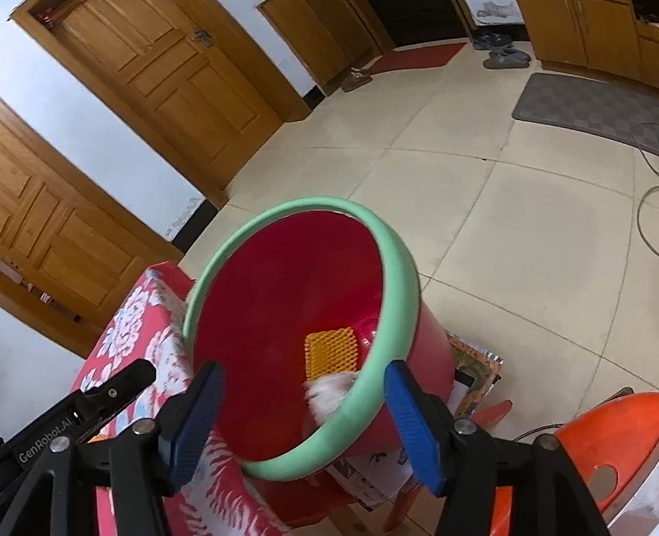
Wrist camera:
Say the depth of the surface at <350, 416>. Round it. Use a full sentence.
From where the picture was taken, the surface at <350, 416> is about 0.15 metres away.
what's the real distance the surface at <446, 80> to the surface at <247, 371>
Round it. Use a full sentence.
As the crow flies, the surface at <446, 80> to the surface at <247, 371> is 1.70 metres.
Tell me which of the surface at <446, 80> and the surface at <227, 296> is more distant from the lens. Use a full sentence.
Of the surface at <446, 80> and the surface at <227, 296>, the camera is farther from the surface at <446, 80>.
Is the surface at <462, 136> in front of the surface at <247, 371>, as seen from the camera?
nope
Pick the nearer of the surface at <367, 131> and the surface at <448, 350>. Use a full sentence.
From the camera's viewpoint, the closer of the surface at <367, 131> and the surface at <448, 350> is the surface at <448, 350>.
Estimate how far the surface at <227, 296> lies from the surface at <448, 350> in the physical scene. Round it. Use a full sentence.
The distance from the surface at <448, 350> to the surface at <227, 296> is 0.25 metres.
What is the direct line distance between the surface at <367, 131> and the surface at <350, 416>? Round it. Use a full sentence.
The estimated distance from the surface at <350, 416> to the surface at <367, 131> is 1.53 metres.
